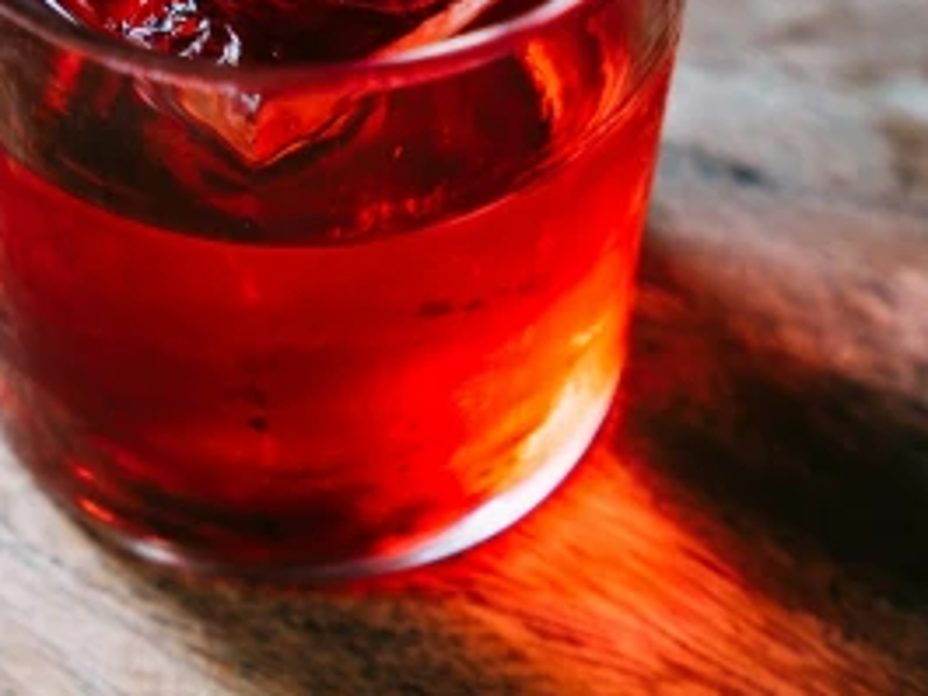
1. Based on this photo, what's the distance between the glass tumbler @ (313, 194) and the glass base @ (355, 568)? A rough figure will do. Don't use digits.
Six centimetres.
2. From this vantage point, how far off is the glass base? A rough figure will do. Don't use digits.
Forty-four centimetres.
